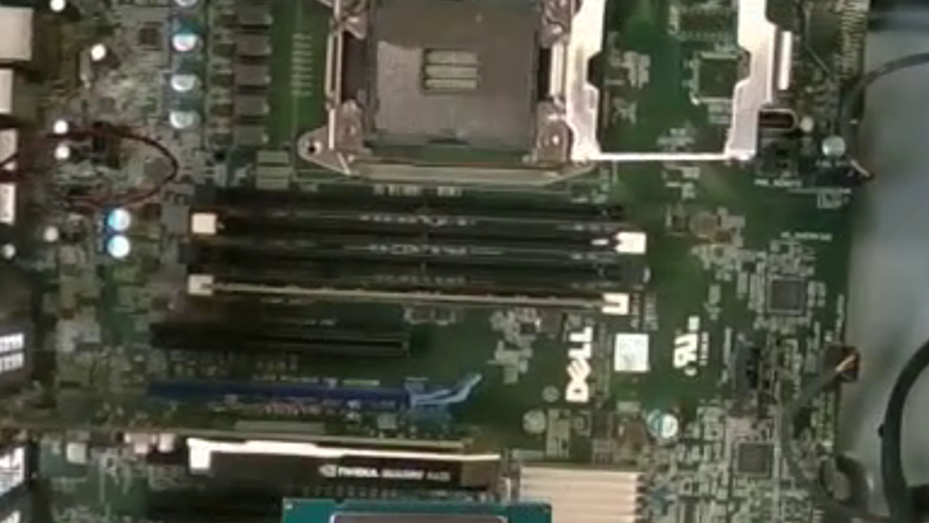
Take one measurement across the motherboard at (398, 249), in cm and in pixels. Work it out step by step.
True size: about 28.9 cm
Opposite edges: (22, 249), (845, 249)
Apparent size = 845 - 22 = 823 px
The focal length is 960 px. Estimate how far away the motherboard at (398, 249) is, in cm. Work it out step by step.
Depth = focal length * true size / apparent size = 960 * 28.9 / 823 = 33.7 cm
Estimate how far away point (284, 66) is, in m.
0.331
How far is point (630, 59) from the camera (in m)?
0.330
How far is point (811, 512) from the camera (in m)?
0.339
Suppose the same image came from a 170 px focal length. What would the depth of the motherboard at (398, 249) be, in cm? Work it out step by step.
Depth = focal length * true size / apparent size = 170 * 28.9 / 823 = 6.0 cm
